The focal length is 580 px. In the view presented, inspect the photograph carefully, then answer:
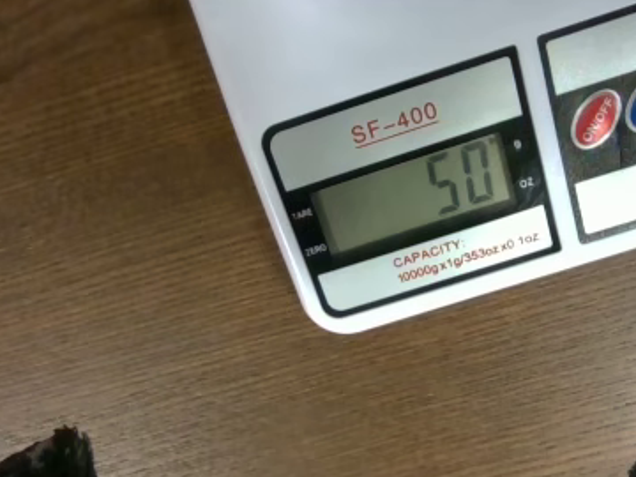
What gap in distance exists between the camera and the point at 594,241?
0.501ft

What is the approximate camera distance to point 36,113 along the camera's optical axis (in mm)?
182

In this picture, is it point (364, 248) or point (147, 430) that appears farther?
point (147, 430)

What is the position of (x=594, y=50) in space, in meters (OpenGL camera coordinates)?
(0.069, 0.047, -0.140)

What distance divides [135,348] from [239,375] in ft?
0.114

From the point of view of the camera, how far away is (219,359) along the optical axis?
18.7cm

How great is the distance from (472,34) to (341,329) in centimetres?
8.6

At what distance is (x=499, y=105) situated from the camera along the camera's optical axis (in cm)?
14.5

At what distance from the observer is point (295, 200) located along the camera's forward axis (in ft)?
0.512

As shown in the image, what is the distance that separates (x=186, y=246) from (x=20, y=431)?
88 mm

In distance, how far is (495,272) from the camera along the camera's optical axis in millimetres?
157

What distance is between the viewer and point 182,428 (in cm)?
19.2

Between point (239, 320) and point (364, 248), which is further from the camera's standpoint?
point (239, 320)

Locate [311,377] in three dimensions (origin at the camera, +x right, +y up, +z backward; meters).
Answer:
(-0.002, -0.045, -0.184)

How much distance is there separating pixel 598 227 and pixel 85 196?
5.98 inches

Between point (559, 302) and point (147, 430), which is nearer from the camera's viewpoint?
point (559, 302)

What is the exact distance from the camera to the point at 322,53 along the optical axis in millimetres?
146

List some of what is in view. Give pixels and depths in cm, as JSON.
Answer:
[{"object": "scale", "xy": [514, 145], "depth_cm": 14.8}]
